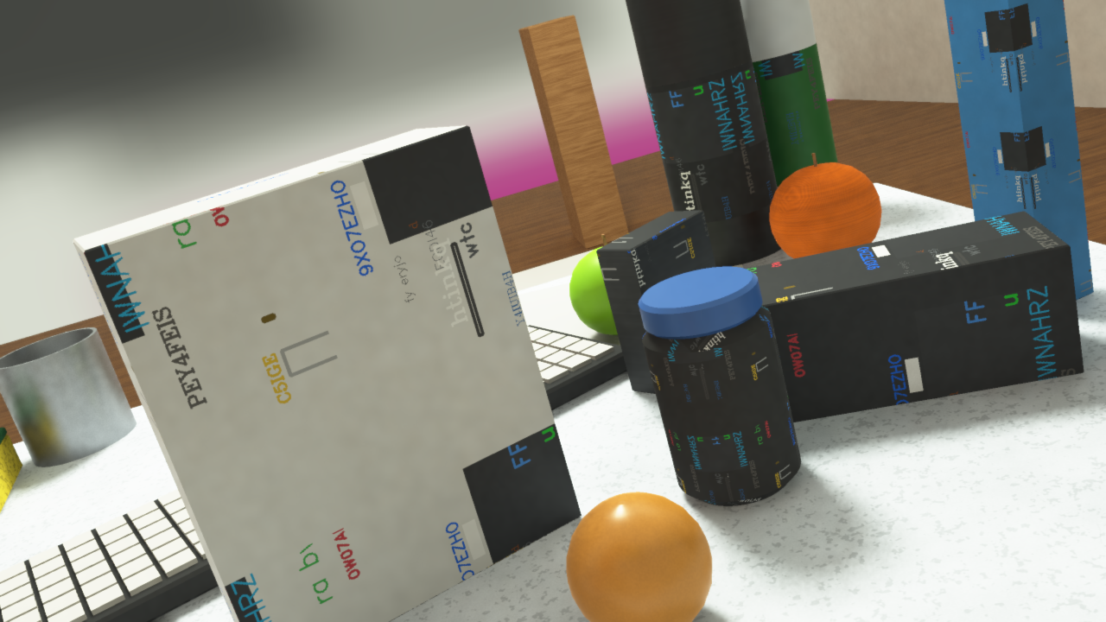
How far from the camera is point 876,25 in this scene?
484.3 centimetres

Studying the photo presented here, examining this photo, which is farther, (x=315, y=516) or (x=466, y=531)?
(x=466, y=531)

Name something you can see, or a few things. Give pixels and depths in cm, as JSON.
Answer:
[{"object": "mug", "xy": [65, 397], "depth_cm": 77.1}, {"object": "jar", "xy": [720, 385], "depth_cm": 43.2}]

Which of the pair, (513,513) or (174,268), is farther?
(513,513)

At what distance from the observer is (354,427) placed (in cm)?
42.1

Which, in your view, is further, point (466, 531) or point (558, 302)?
point (558, 302)

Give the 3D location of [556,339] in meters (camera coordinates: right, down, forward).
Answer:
(0.002, 0.021, 0.692)

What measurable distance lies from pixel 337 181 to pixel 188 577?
0.777 feet

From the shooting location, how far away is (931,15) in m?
4.431

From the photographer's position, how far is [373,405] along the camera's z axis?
16.67 inches

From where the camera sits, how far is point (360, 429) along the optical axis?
1.385 feet

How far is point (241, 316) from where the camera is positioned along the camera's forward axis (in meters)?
0.391

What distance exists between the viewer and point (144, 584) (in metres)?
0.500

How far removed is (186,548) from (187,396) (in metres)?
0.180

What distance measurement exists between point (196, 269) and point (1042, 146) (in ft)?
1.463

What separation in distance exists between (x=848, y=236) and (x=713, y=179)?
124mm

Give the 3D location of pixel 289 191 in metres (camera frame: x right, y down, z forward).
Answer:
(-0.106, -0.048, 0.394)

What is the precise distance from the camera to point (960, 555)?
38.1 cm
